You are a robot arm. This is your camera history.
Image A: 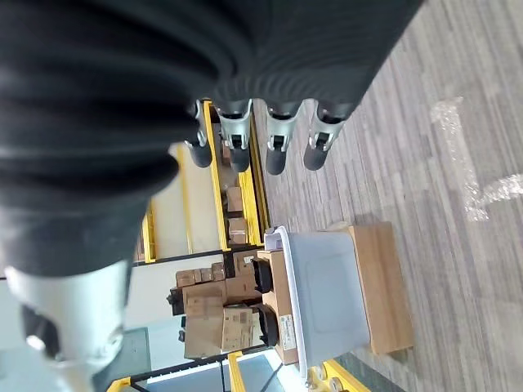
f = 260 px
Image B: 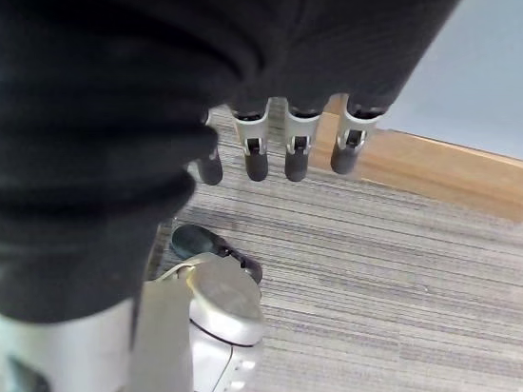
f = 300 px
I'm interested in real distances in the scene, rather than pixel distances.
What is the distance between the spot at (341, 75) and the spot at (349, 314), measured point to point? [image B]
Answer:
61.1 cm
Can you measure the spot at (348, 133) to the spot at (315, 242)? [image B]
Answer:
51.3 cm
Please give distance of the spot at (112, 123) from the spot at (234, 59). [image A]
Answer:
3.8 cm
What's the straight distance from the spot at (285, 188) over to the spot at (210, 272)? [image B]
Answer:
42.0 cm
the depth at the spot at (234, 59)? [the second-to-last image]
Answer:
7.3 cm
